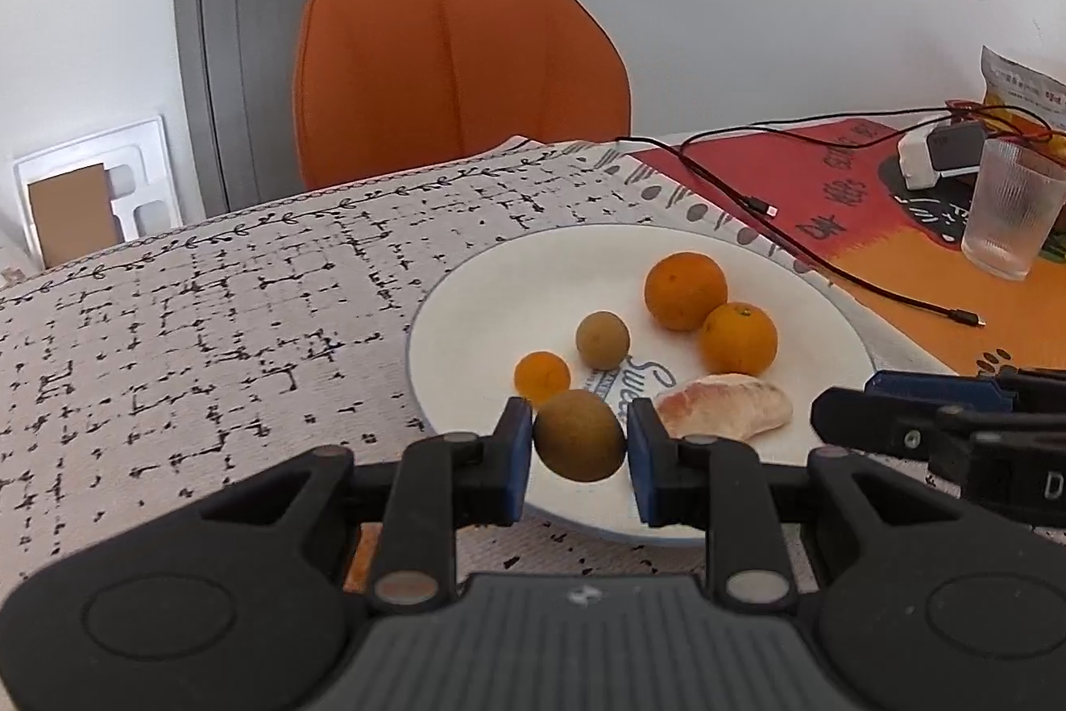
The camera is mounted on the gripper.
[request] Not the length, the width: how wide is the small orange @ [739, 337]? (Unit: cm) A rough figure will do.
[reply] 4 centimetres
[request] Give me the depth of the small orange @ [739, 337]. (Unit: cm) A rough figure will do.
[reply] 27 centimetres
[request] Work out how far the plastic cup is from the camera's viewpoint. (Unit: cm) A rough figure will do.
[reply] 37 centimetres
